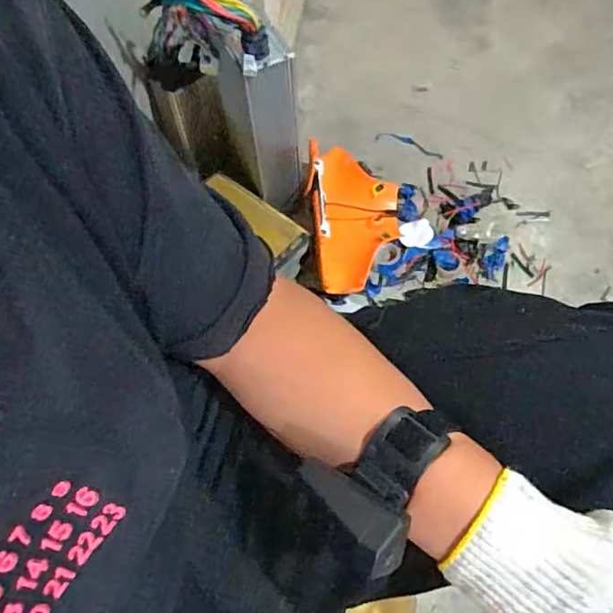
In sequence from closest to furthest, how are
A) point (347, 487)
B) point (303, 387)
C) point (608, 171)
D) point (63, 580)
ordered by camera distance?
point (63, 580), point (347, 487), point (303, 387), point (608, 171)

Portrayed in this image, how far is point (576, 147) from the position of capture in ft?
3.765

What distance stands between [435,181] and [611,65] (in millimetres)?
588

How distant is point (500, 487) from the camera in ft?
0.974

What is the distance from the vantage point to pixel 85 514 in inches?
10.38

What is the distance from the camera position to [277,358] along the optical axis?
0.366 metres

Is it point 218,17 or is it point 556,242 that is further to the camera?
point 556,242

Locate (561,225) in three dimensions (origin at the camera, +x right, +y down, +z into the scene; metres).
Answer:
(0.449, -0.142, 0.961)

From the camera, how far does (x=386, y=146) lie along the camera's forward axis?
107.8 centimetres

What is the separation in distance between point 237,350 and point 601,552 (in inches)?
9.31

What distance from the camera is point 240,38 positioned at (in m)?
0.744

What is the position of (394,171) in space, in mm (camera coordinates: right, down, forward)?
(173, -258, 1073)

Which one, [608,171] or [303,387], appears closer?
[303,387]

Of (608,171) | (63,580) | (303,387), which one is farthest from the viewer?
(608,171)

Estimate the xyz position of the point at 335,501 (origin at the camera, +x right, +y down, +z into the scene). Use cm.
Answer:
(1.6, 10.6, 30.2)

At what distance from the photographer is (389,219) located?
3.153 feet

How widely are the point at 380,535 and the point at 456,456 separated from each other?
67mm

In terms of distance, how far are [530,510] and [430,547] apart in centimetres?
6.3

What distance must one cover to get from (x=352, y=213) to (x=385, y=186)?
2.94 inches

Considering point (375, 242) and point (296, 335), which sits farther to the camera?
point (375, 242)

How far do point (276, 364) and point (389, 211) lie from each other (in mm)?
652

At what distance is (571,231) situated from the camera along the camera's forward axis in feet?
3.112

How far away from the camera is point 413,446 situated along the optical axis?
31.6cm
